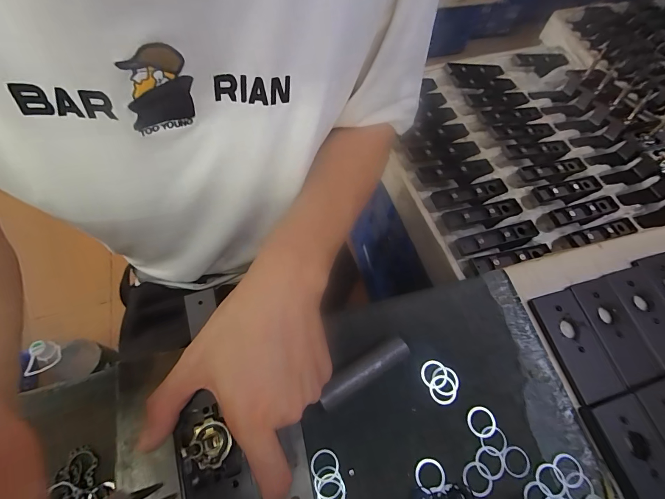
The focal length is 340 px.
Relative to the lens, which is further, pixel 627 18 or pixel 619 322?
pixel 627 18

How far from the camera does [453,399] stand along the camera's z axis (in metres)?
0.32

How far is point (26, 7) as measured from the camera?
0.15m

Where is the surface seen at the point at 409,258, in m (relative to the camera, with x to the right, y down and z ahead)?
(0.181, 0.021, 0.787)

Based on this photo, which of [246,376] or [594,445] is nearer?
[246,376]

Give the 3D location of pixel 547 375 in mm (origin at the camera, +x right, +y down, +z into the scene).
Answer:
(213, 124, 332)

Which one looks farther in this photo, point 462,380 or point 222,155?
point 462,380

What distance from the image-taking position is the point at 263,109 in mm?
242

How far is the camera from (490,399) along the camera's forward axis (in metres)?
0.32

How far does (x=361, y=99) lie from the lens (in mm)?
313

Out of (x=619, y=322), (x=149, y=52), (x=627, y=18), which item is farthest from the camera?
(x=627, y=18)

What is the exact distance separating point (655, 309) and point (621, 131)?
20.11 inches

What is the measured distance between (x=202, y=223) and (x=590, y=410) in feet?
1.31

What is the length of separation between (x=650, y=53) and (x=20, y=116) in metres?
1.56

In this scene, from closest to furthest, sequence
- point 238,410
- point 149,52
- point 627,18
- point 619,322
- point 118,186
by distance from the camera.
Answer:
point 149,52 → point 238,410 → point 118,186 → point 619,322 → point 627,18

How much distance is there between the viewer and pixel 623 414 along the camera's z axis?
0.994ft

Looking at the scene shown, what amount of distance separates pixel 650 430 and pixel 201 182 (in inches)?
17.78

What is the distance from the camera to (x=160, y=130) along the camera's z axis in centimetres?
22.8

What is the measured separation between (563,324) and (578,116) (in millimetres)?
614

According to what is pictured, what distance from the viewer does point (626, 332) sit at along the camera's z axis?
0.35 metres

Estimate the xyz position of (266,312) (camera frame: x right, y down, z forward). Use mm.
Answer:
(-45, 43, 229)

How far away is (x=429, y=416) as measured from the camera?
12.22 inches

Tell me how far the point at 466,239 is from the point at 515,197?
141 millimetres
